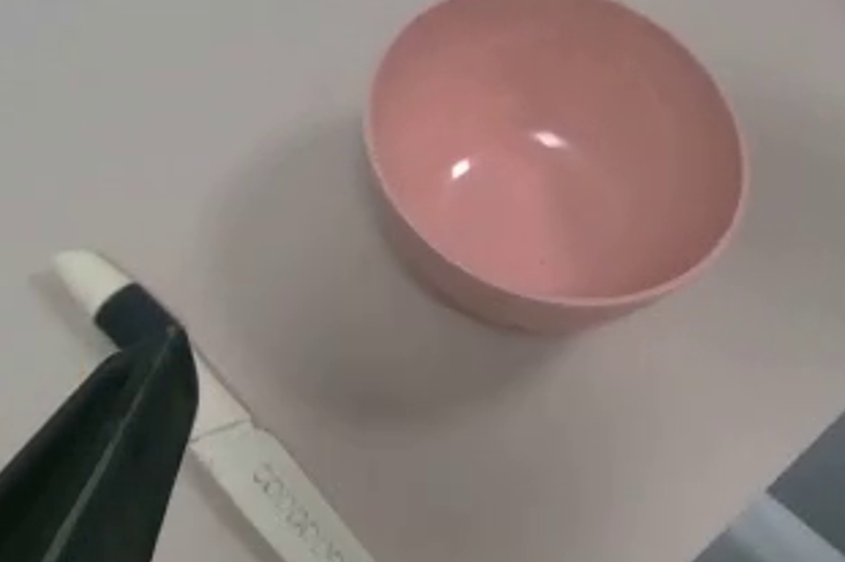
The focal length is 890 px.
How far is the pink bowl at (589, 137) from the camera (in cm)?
34.6
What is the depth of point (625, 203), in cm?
37.8
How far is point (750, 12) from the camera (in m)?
0.464
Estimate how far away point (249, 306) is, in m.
0.353
